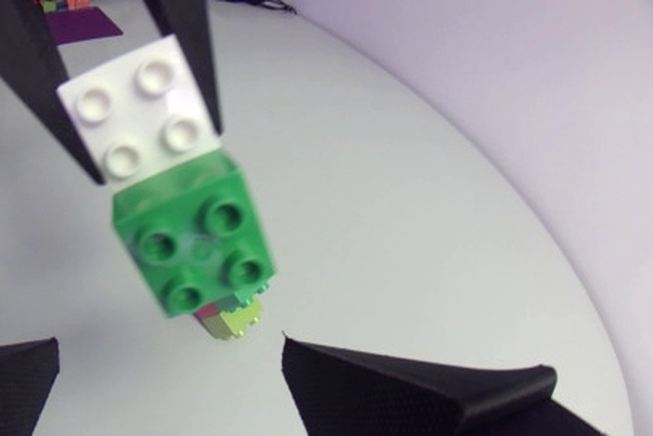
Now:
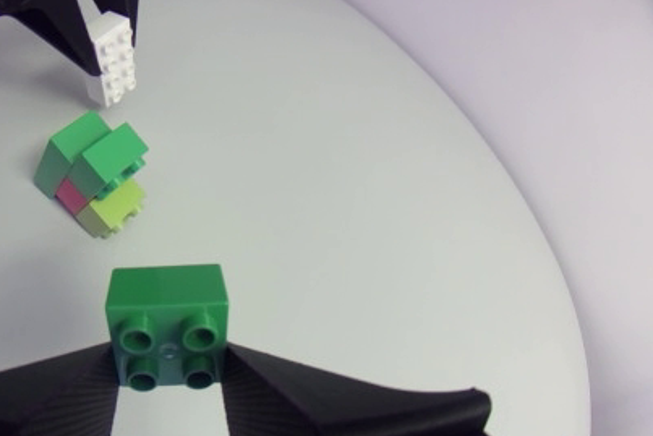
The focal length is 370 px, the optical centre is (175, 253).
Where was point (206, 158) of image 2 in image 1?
[308, 271]
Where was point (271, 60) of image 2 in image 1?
[361, 172]
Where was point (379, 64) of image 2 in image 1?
[454, 165]
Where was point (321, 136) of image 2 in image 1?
[403, 248]
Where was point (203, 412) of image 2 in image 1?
out of view
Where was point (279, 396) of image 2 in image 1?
on the gripper
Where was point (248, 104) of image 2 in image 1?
[343, 219]
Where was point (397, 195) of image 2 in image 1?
[466, 299]
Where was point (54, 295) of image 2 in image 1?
[180, 384]
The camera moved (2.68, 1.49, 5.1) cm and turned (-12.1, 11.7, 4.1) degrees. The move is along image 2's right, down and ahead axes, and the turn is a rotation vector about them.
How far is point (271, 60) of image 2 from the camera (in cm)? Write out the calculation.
Same point in image 1: (361, 172)
Lens distortion: too large to triangulate
Depth by eye ≈ 36.1 cm
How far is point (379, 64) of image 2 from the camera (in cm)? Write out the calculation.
Same point in image 1: (454, 165)
Lens distortion: too large to triangulate
Depth by eye ≈ 44.1 cm
